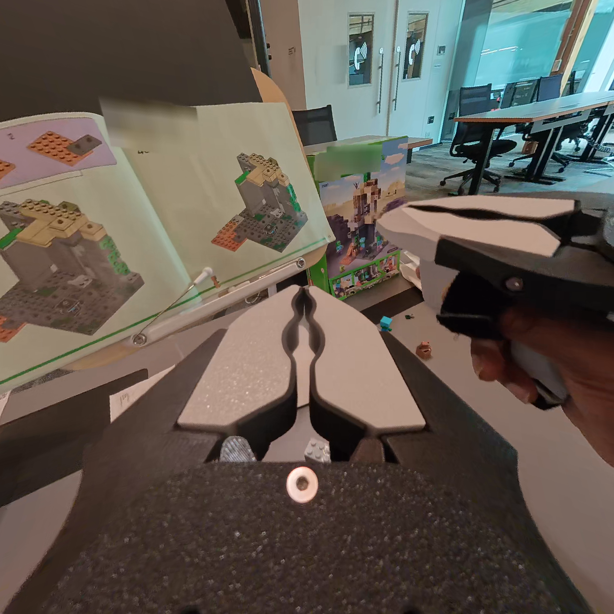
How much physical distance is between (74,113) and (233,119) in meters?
0.136

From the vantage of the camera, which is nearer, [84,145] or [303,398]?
[84,145]

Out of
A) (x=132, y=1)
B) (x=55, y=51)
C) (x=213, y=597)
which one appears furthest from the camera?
(x=132, y=1)

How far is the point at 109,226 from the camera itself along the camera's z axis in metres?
0.220

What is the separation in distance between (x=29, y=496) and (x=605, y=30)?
775.8 centimetres

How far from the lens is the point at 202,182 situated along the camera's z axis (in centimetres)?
26.2

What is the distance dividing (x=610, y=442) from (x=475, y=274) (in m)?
0.096

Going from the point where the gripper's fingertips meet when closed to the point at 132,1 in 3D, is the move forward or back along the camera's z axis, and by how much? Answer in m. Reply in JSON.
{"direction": "forward", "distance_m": 0.086}

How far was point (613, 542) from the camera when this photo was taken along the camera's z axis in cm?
22.5

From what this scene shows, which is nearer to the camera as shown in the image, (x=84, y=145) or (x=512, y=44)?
(x=84, y=145)

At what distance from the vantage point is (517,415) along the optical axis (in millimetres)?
317

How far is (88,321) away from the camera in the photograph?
220mm

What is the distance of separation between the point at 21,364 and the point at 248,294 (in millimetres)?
194

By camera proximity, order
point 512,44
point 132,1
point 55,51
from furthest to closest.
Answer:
point 512,44 → point 132,1 → point 55,51

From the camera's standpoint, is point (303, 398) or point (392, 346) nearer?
point (392, 346)

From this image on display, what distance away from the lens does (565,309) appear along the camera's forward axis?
0.091 m

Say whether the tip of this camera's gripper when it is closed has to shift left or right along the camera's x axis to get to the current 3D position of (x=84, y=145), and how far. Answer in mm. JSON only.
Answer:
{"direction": "left", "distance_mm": 178}

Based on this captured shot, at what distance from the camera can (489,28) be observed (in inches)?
168.43

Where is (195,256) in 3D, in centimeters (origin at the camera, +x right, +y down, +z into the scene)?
(-11.5, -5.2, 26.6)

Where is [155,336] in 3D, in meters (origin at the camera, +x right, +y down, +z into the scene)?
(-0.143, 0.028, 0.243)

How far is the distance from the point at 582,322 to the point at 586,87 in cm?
735.0

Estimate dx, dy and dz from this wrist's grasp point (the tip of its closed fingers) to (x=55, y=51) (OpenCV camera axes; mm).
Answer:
(-199, -194, 61)

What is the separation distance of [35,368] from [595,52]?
7.510m

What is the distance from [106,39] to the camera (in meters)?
0.221

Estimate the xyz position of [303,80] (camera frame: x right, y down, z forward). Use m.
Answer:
(-0.046, -3.436, 3.901)

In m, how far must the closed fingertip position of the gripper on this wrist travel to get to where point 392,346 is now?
0.067

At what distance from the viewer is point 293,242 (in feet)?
1.047
